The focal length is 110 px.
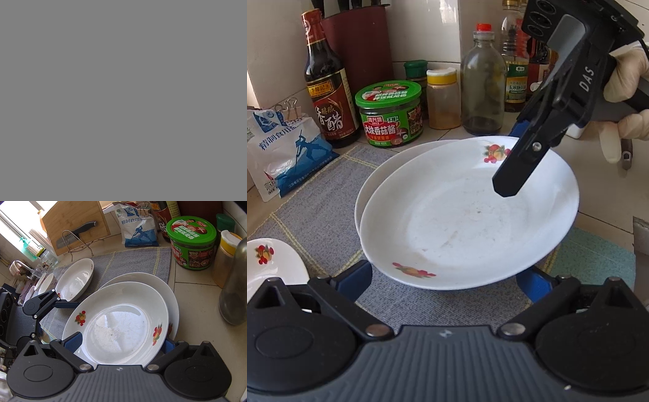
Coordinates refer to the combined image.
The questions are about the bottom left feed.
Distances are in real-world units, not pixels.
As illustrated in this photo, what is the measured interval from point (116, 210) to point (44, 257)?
529 mm

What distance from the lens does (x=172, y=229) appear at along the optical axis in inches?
6.32

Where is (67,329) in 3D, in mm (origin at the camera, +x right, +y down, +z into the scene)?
(-90, 39, 182)

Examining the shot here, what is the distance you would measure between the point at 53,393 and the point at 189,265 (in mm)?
251

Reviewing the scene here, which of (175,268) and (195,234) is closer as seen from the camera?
(195,234)

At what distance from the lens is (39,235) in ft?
1.38

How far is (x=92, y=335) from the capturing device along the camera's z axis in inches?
7.13

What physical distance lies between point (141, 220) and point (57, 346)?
33.5 centimetres

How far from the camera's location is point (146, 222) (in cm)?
24.0

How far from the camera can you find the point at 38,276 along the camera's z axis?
56.8 centimetres

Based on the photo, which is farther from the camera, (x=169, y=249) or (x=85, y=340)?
(x=169, y=249)

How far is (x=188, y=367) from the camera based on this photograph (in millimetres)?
48

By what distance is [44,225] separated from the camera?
1.367ft

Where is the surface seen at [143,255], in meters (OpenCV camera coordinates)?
(0.062, -0.133, 0.270)

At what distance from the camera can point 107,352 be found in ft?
0.51

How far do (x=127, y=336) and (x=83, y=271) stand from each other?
294 millimetres

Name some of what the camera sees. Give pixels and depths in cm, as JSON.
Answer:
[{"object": "deep dish", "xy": [75, 279], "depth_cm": 37.1}]

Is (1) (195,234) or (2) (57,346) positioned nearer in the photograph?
(2) (57,346)
